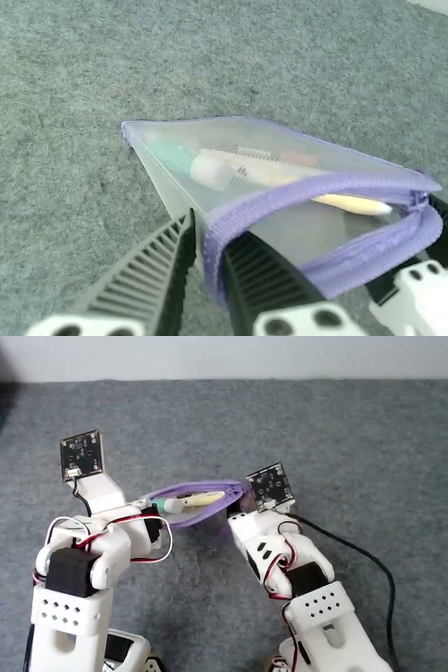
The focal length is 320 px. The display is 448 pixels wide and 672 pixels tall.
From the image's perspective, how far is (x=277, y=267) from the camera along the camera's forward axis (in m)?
0.10

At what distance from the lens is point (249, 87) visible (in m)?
0.34

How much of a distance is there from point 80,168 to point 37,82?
8.7cm

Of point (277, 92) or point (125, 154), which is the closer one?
point (125, 154)

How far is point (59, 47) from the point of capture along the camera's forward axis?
29.5cm

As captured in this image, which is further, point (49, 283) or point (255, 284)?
point (49, 283)

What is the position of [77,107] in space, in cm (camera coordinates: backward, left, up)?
(-28.5, 13.0, 5.5)

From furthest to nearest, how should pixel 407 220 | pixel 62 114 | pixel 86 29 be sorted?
pixel 86 29 > pixel 62 114 > pixel 407 220

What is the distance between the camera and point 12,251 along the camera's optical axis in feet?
0.80

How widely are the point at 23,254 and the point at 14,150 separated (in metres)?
0.08

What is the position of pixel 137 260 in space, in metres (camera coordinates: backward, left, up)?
(-0.099, 0.027, -0.029)

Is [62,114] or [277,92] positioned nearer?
[62,114]

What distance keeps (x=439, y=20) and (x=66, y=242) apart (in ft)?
1.90

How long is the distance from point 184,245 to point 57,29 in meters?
0.28

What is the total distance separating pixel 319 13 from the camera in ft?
1.33

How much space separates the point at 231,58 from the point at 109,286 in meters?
0.31

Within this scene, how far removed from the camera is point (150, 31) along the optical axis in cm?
32.7

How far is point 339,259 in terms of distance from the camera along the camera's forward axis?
0.12 meters

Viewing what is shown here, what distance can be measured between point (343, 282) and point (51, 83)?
284mm

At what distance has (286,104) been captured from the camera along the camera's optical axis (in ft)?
1.16

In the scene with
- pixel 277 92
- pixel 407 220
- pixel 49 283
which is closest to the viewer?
pixel 407 220

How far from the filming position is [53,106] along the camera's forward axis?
0.28 meters

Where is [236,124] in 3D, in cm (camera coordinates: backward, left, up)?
(-29.9, -1.3, 4.1)
